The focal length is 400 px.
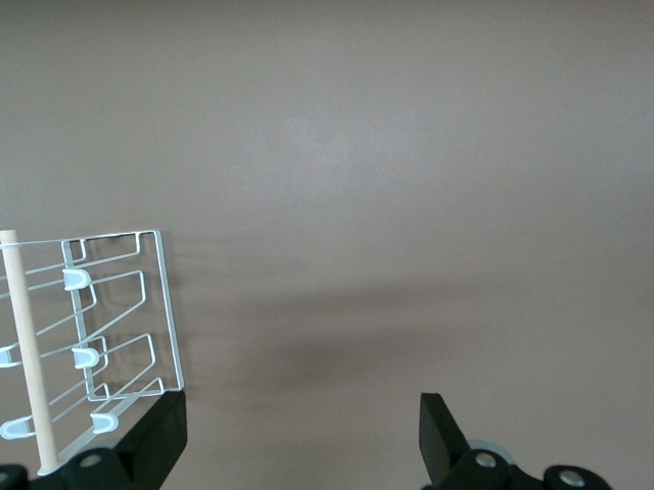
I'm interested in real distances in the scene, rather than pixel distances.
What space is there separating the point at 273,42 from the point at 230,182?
0.185 m

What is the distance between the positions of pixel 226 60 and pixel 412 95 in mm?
241

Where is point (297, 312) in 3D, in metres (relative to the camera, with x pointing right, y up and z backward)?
(-0.044, -0.086, -0.537)

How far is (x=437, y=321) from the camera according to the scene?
21.02 inches

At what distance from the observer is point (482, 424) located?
0.548m

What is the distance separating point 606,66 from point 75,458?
63.4 cm

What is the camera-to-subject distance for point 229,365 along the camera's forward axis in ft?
1.799

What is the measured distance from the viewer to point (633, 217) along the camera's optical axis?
1.680 ft

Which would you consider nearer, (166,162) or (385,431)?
(166,162)

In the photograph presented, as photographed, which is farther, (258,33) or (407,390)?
(407,390)

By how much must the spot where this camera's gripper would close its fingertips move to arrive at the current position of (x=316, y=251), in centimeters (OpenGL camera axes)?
(-0.8, 5.9, -36.3)

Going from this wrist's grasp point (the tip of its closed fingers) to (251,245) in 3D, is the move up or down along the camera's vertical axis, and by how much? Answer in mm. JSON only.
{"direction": "up", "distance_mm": 67}

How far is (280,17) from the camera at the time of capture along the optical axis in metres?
0.495

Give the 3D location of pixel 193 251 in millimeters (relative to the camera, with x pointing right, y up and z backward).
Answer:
(-183, -3, -531)

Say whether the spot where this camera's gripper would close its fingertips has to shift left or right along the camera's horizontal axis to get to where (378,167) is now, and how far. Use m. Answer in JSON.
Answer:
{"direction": "right", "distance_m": 0.073}

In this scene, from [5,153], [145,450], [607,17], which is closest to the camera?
[145,450]

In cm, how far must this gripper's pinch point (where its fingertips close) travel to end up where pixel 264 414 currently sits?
43.5

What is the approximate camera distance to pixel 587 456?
1.803 ft

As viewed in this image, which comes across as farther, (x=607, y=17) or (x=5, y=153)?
(x=5, y=153)

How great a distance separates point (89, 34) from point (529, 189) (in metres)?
0.602

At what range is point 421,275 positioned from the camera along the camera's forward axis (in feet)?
1.731

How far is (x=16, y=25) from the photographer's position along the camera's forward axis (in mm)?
505

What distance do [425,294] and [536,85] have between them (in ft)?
0.990

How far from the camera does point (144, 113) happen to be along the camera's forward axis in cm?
51.3

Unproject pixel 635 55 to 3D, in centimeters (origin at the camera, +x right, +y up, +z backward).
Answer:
(37.9, 24.1, -48.9)

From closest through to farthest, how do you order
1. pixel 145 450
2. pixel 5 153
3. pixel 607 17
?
pixel 145 450, pixel 607 17, pixel 5 153

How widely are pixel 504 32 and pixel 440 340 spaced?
1.325 ft
